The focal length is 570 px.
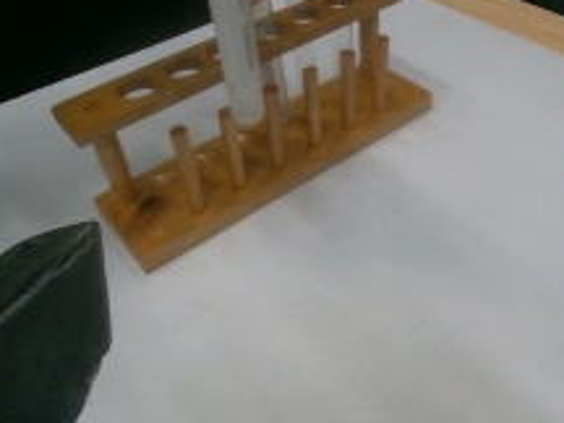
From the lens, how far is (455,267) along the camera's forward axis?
0.313 metres

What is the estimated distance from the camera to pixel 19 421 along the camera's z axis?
0.067m

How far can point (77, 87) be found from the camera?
0.497 m

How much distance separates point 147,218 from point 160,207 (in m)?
0.011

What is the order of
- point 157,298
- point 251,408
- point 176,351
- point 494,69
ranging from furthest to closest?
point 494,69 → point 157,298 → point 176,351 → point 251,408

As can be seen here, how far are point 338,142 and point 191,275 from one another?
0.133 metres

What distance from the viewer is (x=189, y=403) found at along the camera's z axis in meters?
0.273

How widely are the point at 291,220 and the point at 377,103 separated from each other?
0.111 m

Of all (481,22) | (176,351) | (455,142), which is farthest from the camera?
(481,22)

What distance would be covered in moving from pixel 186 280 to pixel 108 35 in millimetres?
983

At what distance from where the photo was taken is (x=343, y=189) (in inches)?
14.58

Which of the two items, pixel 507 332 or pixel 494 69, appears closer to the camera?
pixel 507 332

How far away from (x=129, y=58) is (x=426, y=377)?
1.317 feet

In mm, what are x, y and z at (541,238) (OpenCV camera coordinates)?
(152, 16, 322)

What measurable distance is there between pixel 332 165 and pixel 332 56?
0.493 feet

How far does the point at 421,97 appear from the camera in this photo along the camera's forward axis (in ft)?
1.346

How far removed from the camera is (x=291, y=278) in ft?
1.053

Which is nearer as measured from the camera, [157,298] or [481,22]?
[157,298]

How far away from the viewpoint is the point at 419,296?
0.993 feet

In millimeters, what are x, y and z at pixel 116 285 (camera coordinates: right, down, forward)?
(-94, 43, 331)

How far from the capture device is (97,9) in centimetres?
113.6

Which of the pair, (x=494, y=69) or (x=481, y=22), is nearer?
(x=494, y=69)

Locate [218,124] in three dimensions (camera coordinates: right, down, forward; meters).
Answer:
(-0.047, -0.066, 0.433)
